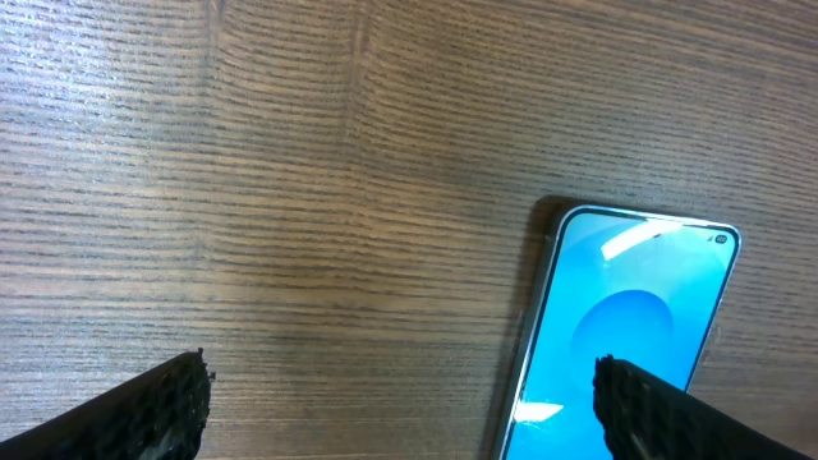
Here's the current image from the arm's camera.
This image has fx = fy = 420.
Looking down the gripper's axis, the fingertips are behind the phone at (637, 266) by 5 centimetres.
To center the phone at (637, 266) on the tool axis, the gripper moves 8 centimetres to the right and 0 centimetres up.
